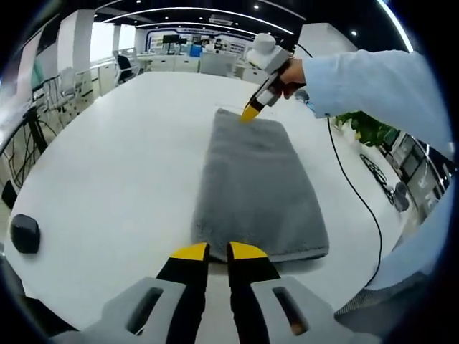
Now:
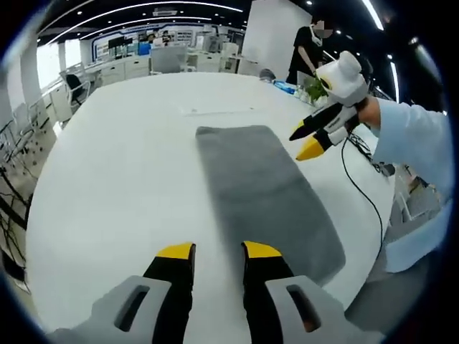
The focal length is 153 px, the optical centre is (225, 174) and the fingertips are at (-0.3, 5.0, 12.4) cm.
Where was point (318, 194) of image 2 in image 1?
[312, 181]
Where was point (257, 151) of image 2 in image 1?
[262, 134]
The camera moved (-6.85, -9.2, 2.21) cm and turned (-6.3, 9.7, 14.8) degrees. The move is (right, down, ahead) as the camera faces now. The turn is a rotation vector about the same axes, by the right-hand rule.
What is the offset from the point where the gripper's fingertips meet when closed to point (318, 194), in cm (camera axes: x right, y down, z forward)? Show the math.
Match in image 1: (312, 181)
Lens distortion: too large to triangulate
Depth by eye ≈ 27.4 cm
Right of the camera ≈ 19.6 cm
Down from the camera ≈ 4.1 cm
From the fingertips = (right, down, depth) - fingertips = (19.6, 4.1, 27.4) - (-0.3, 5.0, 12.4) = (19.9, -0.9, 15.0) cm
Is that point where the fingertips would close? no
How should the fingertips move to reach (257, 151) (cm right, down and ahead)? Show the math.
Match in image 1: (262, 134)
Lens distortion: too large to triangulate
Depth by eye ≈ 31.8 cm
Right of the camera ≈ 6.8 cm
Down from the camera ≈ -5.0 cm
From the fingertips = (right, down, depth) - fingertips = (6.8, -5.0, 31.8) - (-0.3, 5.0, 12.4) = (7.1, -10.0, 19.4) cm
Is that point where the fingertips would close? no
